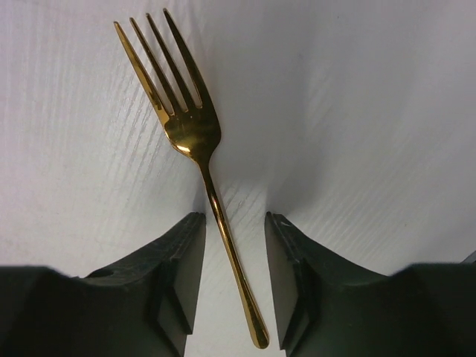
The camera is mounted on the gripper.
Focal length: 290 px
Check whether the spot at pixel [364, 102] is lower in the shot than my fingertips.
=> no
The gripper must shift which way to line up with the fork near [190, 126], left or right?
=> left
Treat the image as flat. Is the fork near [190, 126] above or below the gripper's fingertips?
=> above
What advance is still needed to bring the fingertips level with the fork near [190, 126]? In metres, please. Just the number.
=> 0.012
